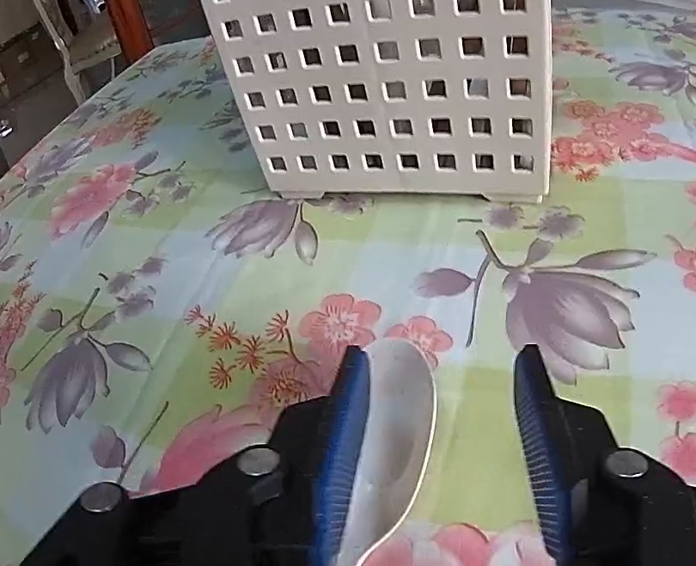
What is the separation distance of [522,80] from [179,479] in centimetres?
19.6

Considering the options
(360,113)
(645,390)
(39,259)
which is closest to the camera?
(645,390)

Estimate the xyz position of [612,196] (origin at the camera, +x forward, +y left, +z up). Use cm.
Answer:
(22.0, -12.0, 3.9)

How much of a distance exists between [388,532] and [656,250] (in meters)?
0.15

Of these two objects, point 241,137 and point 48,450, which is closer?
point 48,450

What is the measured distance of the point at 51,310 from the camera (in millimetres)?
263

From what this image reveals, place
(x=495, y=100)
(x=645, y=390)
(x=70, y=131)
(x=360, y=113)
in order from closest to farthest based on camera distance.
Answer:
(x=645, y=390)
(x=495, y=100)
(x=360, y=113)
(x=70, y=131)

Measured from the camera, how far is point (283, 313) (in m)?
0.22

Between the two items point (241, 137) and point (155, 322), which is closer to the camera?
point (155, 322)

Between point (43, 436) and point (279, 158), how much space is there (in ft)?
0.57

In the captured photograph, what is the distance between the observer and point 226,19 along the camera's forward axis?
8.02 inches

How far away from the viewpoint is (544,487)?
8.0cm

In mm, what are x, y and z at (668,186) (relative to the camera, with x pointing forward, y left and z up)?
(214, -150, 44)

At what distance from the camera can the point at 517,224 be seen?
22.2 centimetres

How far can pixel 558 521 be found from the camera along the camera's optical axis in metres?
0.07

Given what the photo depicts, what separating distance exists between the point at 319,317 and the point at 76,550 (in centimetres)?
15.4

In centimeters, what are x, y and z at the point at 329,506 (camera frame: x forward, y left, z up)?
(8.0, 0.4, -3.5)

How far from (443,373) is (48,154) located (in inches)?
17.19

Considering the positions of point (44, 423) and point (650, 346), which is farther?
point (44, 423)

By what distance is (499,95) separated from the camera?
0.627ft

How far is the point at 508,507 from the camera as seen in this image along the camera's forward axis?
141mm

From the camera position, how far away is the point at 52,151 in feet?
1.43

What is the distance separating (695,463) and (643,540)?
0.327ft
